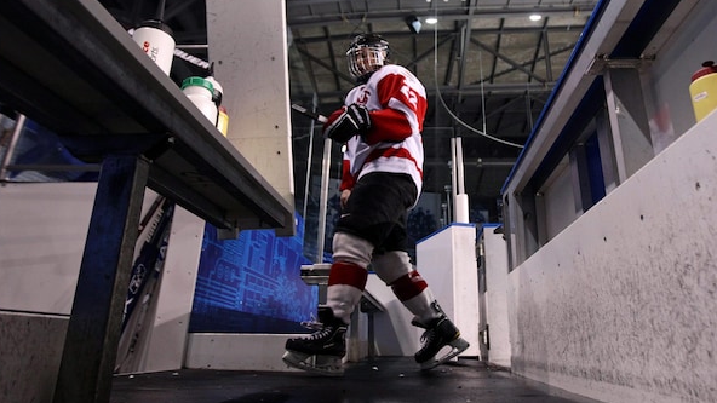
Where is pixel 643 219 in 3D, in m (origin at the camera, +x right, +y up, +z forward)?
(0.53, -0.03, 0.75)

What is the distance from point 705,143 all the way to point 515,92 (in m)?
4.88

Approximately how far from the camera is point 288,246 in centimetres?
402

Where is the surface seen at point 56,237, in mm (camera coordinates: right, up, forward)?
(-1561, -187, 2165)

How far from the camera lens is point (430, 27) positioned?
4.21m

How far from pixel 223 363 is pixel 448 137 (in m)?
4.96

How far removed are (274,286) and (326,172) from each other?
1.10m

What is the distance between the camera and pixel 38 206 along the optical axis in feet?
7.31

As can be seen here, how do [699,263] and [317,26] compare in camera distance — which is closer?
[699,263]

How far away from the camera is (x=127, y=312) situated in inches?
80.8

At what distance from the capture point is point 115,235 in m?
0.55

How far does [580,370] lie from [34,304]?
2418 millimetres

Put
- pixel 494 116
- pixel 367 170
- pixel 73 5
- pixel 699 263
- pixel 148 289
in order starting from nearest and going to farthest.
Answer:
1. pixel 73 5
2. pixel 699 263
3. pixel 367 170
4. pixel 148 289
5. pixel 494 116

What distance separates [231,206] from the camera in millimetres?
1041

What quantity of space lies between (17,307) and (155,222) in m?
0.77

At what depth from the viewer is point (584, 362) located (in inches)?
39.9

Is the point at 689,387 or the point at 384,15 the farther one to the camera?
the point at 384,15

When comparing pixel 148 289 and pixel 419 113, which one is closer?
pixel 419 113

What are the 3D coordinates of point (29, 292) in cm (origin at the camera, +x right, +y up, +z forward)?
(-164, -45, 210)

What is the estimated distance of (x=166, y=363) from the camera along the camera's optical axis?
1.96m

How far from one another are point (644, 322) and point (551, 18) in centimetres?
425

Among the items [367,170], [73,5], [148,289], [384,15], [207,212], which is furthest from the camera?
[384,15]

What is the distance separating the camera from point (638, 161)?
93 centimetres
